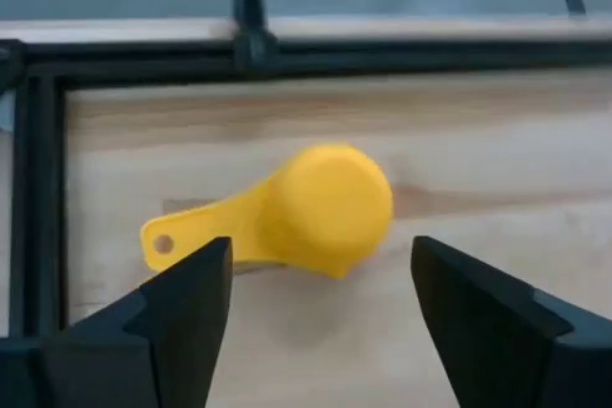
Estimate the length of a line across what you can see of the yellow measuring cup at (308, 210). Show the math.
Actual size: about 11.3 cm
Endpoints: (182, 210), (393, 210)
Size in pixels = 393 - 182 = 211 px
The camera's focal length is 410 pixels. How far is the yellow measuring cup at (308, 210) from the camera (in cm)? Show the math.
Depth = focal length * actual size / size in pixels = 410 * 11.3 / 211 = 22.0 cm
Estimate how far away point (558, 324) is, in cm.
6.2
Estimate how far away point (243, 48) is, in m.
0.233
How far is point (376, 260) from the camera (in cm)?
24.4
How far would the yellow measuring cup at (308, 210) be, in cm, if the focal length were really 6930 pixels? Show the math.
Depth = focal length * actual size / size in pixels = 6930 * 11.3 / 211 = 371.1 cm
